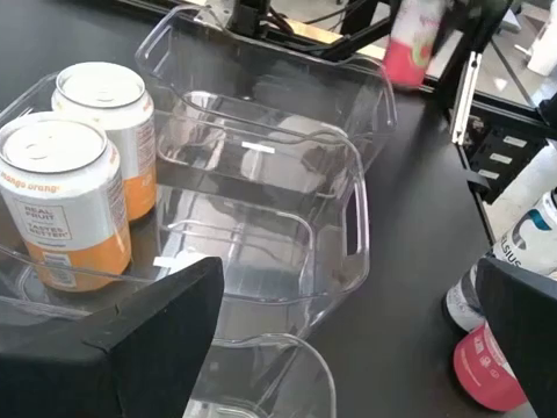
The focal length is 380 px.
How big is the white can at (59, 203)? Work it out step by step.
Real span: about 10.1 cm
Edge pixels: (49, 112), (67, 266)
Span in pixels = sqrt((67 - 49)^2 + (266 - 112)^2) = 155 px
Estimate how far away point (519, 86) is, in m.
3.34
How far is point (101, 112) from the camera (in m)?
0.26
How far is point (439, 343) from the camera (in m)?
0.37
